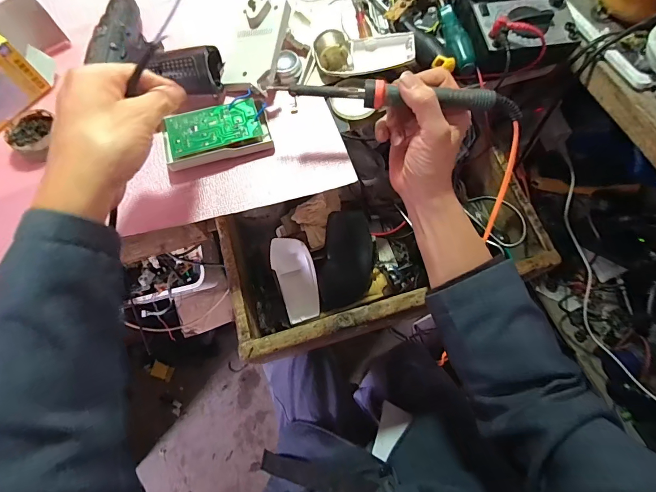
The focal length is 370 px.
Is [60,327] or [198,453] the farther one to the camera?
[198,453]

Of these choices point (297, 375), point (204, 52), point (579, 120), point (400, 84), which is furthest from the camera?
point (579, 120)

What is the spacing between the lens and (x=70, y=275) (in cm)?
24.1

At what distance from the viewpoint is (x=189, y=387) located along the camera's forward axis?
3.529 ft

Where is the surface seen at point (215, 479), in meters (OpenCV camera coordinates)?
(-0.296, 0.616, 0.974)

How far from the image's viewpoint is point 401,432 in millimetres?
535

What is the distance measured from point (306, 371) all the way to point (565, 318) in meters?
0.49

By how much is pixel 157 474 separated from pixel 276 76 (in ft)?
3.43

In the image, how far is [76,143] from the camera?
9.67 inches

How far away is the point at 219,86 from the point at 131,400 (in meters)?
0.93

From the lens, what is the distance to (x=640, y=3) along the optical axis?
0.42 metres

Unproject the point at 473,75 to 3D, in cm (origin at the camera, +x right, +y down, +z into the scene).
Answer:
(17.0, -19.9, 43.1)

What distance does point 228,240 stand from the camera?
1.543 feet

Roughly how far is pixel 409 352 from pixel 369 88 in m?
0.44

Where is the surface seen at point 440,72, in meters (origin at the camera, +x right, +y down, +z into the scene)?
(0.107, -0.165, 0.352)

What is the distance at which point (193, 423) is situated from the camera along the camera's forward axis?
103.8 centimetres

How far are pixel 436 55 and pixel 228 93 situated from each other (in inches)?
9.63

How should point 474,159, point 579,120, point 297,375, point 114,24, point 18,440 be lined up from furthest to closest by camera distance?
point 579,120
point 297,375
point 474,159
point 114,24
point 18,440

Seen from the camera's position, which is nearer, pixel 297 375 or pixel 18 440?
pixel 18 440

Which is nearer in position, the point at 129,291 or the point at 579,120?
the point at 579,120

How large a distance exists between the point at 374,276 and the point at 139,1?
49.9cm

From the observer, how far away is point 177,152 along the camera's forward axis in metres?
0.38

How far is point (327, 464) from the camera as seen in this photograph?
0.51m
